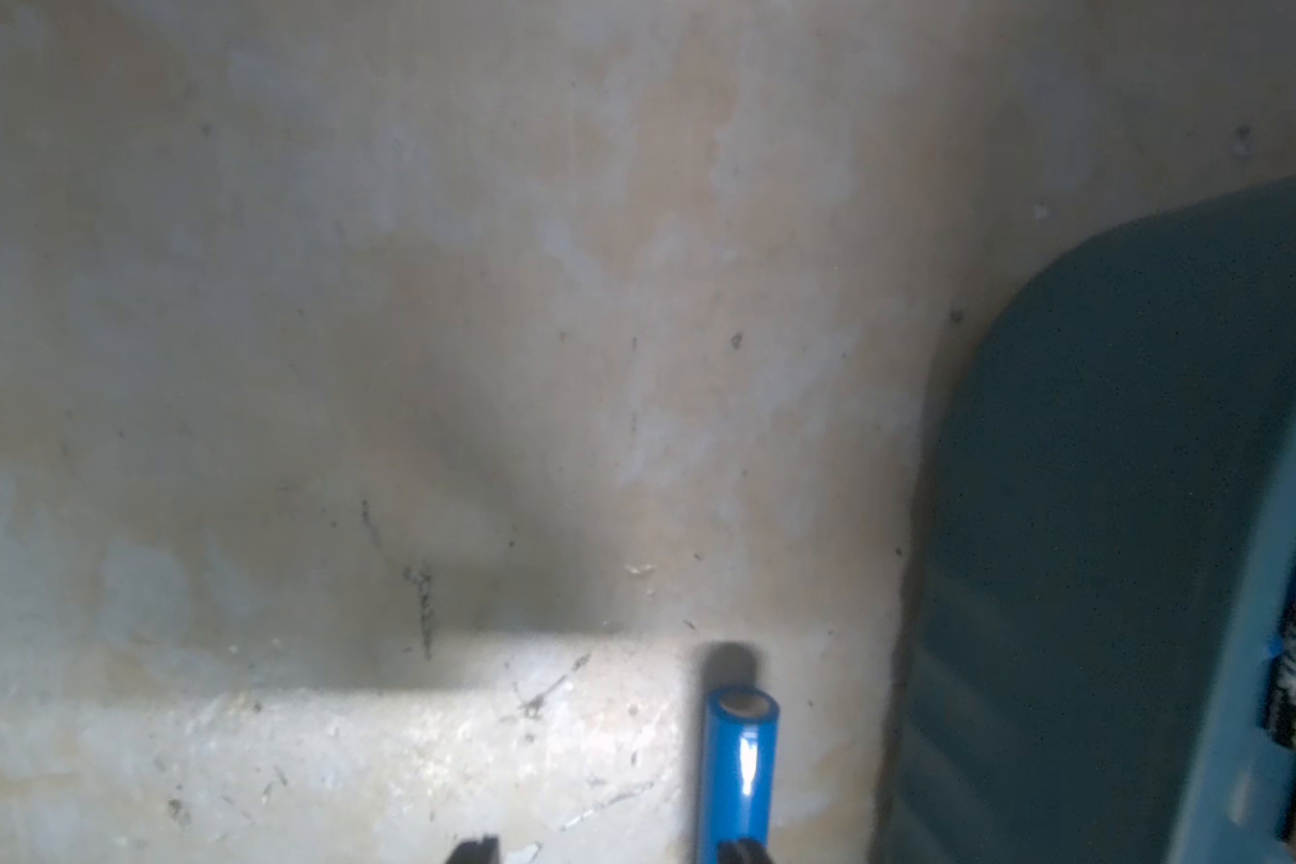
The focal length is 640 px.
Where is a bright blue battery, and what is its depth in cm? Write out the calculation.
Location: (739, 709)
Endpoints: (699, 811), (768, 815)
Size in pixels = sqrt((768 - 699)**2 + (815 - 811)**2) = 69 px
True size ~ 1.3 cm
Distance = focal length * true size / size in pixels = 640 * 1.3 / 69 = 12.1 cm
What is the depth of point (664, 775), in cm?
13.2
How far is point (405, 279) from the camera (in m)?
0.102
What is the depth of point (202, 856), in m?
0.117
